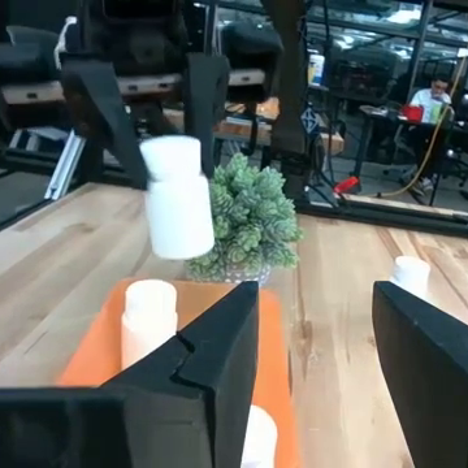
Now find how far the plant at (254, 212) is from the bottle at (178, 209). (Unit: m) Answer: about 0.150m
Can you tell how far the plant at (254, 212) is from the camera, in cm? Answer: about 40.1cm
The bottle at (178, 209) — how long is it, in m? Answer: about 0.077m
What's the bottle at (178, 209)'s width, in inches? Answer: about 1.5in
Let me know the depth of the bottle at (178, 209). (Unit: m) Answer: about 0.255m
